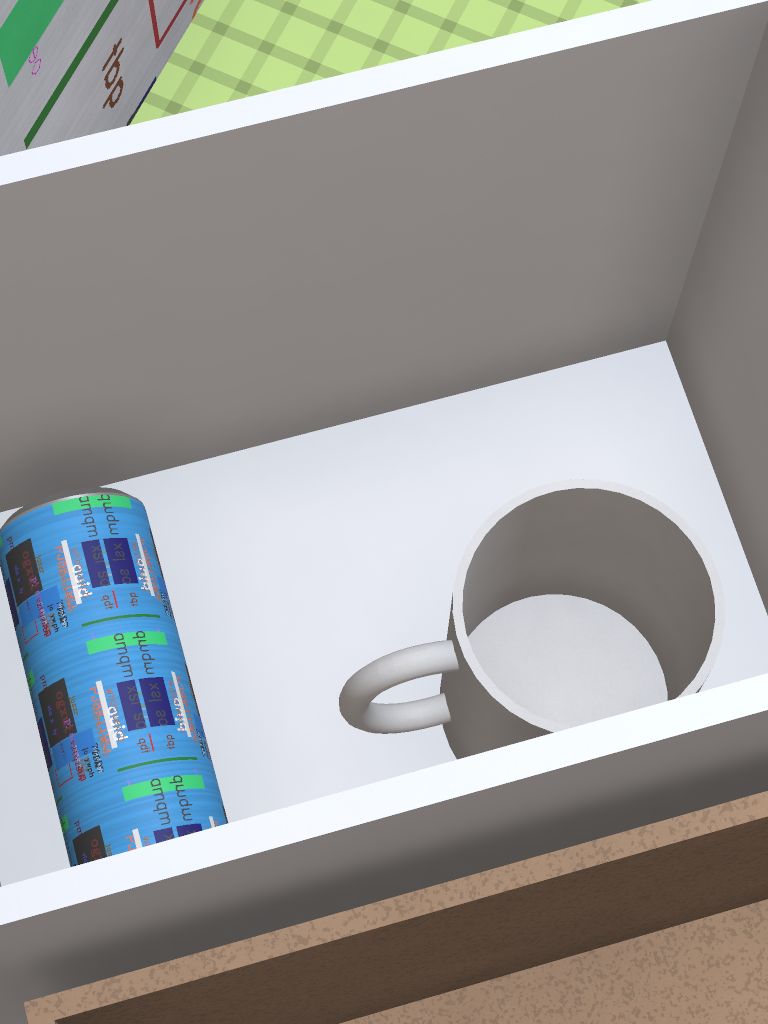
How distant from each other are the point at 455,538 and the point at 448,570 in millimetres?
13

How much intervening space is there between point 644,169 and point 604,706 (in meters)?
0.190

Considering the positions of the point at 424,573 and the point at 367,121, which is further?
the point at 424,573

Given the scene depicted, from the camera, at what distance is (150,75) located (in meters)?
0.808

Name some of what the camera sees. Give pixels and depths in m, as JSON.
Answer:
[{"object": "can", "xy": [106, 674], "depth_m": 0.671}]

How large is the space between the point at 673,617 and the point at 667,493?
0.079m

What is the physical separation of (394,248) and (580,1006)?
25.8cm

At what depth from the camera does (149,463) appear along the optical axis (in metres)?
0.745

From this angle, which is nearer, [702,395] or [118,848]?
[118,848]

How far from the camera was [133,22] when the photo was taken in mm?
767

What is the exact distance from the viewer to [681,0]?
0.572m

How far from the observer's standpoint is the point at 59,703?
673 mm

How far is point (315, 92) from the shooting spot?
22.05 inches

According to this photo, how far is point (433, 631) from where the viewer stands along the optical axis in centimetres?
73.3

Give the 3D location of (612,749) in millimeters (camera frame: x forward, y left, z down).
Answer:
(496, -55, 57)

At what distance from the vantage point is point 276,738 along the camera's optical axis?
2.357 feet

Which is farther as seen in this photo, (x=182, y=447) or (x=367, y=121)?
(x=182, y=447)

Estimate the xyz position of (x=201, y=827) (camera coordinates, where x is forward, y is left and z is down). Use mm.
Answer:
(660, 58, 101)
